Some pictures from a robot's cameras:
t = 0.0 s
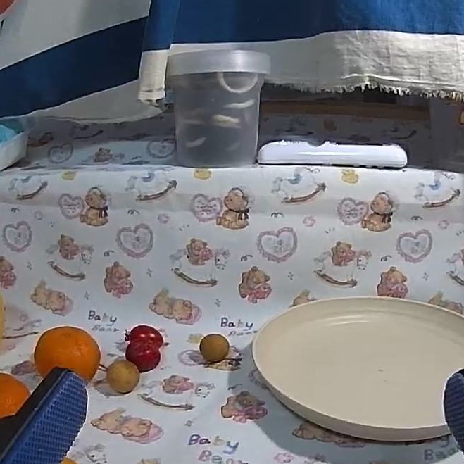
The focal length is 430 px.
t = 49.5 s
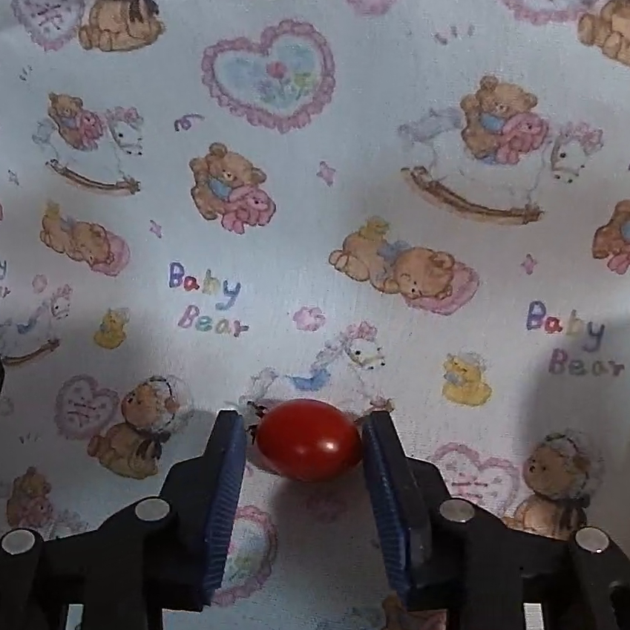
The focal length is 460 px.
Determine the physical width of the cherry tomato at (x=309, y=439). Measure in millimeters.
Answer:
24 mm.
